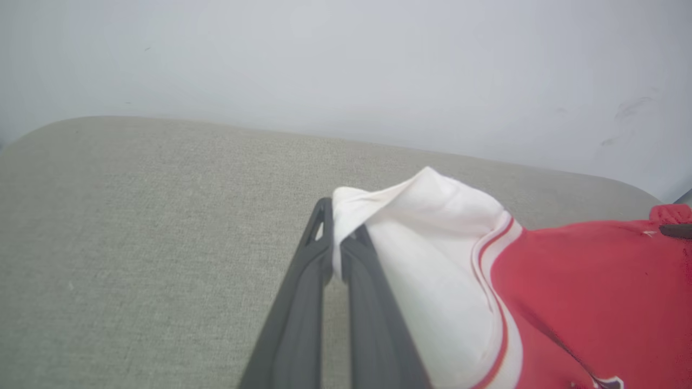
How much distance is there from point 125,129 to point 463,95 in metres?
0.591

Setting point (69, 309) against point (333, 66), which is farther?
point (333, 66)

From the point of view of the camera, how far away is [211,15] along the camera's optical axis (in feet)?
1.457

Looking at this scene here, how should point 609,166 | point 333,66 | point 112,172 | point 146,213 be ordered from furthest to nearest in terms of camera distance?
point 609,166 → point 333,66 → point 112,172 → point 146,213

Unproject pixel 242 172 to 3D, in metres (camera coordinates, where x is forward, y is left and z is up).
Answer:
(0.309, 0.119, 0.013)

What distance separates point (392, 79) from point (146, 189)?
0.449 meters

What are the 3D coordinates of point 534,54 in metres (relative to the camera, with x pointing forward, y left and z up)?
(0.511, -0.372, 0.251)

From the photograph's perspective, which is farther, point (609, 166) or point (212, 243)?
point (609, 166)

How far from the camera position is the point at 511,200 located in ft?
1.182

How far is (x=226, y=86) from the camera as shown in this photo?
521mm

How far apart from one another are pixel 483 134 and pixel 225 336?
0.635 meters

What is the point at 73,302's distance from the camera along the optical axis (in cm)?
17.4

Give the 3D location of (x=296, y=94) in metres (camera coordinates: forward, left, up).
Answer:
(0.537, 0.097, 0.179)

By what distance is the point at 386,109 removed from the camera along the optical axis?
56.8 centimetres

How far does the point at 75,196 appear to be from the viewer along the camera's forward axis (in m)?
0.245

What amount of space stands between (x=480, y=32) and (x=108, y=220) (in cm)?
60.9

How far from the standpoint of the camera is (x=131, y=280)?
19.3 cm

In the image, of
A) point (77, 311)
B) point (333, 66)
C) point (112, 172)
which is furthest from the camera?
point (333, 66)

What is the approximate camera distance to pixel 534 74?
0.535 metres

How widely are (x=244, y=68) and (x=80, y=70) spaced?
315 millimetres

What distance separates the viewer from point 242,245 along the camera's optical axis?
0.763 feet

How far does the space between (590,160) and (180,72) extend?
987 millimetres

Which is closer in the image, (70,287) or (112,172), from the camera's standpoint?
(70,287)
